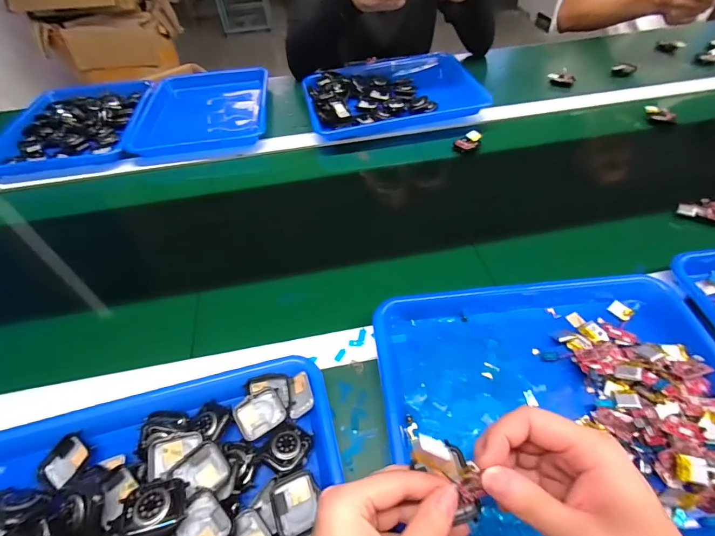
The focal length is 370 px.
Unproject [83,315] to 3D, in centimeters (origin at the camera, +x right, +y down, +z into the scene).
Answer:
(-52.2, 9.0, 70.7)

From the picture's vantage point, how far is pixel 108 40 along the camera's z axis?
1.506 m

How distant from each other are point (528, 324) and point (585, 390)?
0.270 ft

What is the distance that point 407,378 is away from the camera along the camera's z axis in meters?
0.377

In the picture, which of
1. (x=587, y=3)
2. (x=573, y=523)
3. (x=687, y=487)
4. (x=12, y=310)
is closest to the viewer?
(x=573, y=523)

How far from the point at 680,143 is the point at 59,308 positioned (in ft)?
6.724

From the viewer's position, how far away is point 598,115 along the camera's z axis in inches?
38.69

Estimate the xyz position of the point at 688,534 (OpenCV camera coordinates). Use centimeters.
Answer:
(26.4, 21.3, 29.6)

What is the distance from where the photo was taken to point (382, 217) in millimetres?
1066

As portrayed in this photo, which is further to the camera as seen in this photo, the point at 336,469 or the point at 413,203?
the point at 413,203

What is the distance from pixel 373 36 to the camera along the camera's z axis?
0.861m

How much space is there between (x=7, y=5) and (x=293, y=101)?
56.06 inches

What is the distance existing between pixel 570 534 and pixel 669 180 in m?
1.859

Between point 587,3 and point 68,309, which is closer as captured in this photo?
point 68,309

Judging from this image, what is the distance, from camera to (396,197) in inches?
40.86

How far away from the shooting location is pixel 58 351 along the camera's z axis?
0.640m

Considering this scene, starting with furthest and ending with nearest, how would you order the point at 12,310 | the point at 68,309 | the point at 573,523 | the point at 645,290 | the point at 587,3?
the point at 587,3 > the point at 68,309 > the point at 12,310 > the point at 645,290 > the point at 573,523

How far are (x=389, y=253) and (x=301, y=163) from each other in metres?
0.448

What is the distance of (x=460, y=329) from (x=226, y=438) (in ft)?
0.854

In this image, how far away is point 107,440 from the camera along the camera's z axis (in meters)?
0.357

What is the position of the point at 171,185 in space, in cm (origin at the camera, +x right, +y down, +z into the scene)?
(-37.3, -16.6, 74.6)

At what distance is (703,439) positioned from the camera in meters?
0.302
